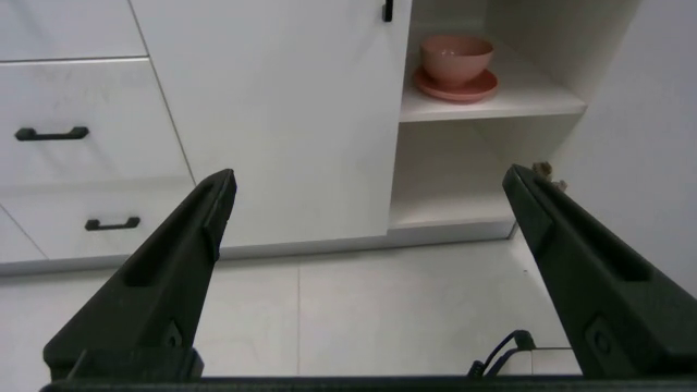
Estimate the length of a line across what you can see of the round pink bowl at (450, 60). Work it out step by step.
Real size ≈ 12.7 cm
Edges: (422, 60), (489, 60)
Size in the image = 489 − 422 = 67 px
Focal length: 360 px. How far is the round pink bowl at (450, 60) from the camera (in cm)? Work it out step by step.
Distance from the camera = focal length × real size ÷ size in the image = 360 × 12.7 ÷ 67 = 68.2 cm
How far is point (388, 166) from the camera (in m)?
0.705
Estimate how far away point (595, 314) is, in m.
0.086
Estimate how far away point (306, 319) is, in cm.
78.8
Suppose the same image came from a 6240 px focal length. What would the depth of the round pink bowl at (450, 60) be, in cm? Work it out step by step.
Distance from the camera = focal length × real size ÷ size in the image = 6240 × 12.7 ÷ 67 = 1182.8 cm
